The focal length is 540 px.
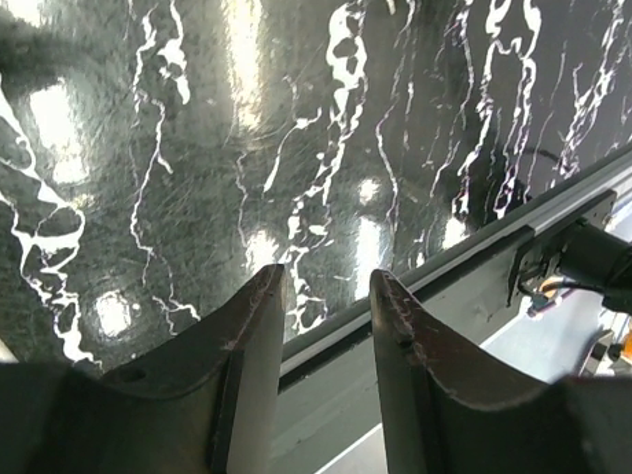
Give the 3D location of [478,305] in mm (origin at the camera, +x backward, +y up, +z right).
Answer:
(-515, -66, 157)

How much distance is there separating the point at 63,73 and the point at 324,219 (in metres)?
0.165

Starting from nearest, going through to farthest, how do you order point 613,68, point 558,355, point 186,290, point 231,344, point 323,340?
point 231,344 < point 186,290 < point 323,340 < point 613,68 < point 558,355

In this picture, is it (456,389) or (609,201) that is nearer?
(456,389)

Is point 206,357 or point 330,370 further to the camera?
point 330,370

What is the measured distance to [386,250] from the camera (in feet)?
1.228

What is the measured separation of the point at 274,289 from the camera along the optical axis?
4.89 inches

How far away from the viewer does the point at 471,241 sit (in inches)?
18.05

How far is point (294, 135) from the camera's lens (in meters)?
0.272

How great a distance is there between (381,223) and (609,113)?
1.045 ft

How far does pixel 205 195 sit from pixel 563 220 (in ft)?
1.419

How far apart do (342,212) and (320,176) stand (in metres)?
0.035

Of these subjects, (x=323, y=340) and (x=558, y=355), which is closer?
(x=323, y=340)

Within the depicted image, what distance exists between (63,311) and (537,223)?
1.456 ft

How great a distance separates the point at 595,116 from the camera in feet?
1.634

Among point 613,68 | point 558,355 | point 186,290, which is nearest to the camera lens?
point 186,290

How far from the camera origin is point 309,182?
0.294 m

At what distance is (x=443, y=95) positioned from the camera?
13.15 inches

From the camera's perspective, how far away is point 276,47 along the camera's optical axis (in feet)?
0.785

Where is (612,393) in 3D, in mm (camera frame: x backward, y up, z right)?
(-34, -10, 19)

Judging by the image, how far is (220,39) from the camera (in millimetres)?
221

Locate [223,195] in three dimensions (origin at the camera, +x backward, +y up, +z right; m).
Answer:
(-0.261, 0.020, -0.045)

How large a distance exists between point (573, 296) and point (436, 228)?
1.351ft
